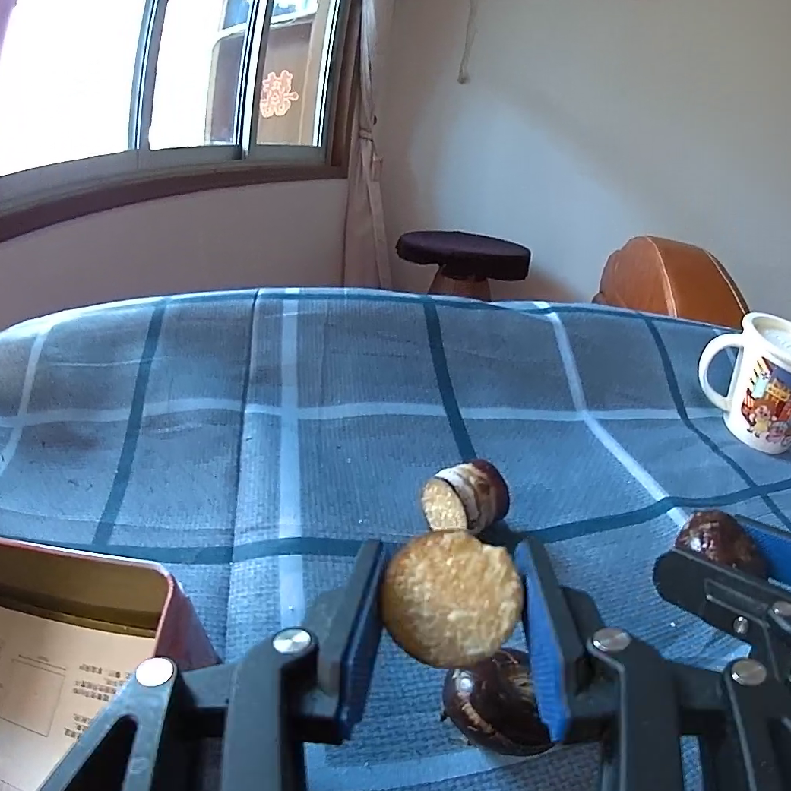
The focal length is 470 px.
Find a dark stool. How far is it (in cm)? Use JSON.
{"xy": [471, 259], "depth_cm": 188.3}
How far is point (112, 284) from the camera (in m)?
0.965
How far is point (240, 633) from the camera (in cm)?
15.8
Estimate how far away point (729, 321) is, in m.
1.074
